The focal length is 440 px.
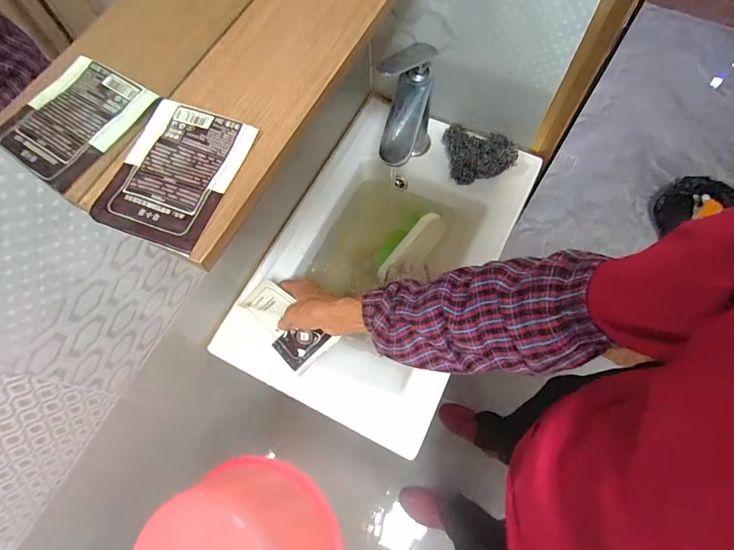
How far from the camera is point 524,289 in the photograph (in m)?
0.363

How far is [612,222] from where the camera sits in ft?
4.967

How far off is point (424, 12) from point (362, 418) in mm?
534

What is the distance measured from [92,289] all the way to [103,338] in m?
0.065

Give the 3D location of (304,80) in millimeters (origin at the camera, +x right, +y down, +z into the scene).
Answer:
(-49, -150, 339)

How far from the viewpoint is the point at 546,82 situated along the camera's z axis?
580mm

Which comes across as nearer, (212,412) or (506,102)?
(506,102)

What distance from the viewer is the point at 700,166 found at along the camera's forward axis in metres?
1.578

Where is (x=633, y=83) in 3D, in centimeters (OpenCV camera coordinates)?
(100.1, -72.1, 165.0)

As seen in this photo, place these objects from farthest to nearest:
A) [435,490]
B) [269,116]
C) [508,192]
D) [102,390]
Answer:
[435,490] → [508,192] → [102,390] → [269,116]

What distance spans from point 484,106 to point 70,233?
571 mm

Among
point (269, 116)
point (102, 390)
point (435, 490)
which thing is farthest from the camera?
point (435, 490)

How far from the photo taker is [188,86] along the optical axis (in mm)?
332

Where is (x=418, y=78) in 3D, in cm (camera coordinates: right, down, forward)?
(6.7, -25.9, 57.6)

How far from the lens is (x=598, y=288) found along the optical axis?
32.0 centimetres

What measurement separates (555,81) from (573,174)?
100.9 centimetres

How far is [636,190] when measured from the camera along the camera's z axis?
1.443 m

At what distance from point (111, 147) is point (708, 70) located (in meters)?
2.211

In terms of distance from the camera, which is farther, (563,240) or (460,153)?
(563,240)

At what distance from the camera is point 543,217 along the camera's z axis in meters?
1.496

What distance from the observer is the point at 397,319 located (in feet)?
1.487

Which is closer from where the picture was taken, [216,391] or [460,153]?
[460,153]

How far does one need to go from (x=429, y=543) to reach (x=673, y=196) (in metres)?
1.221
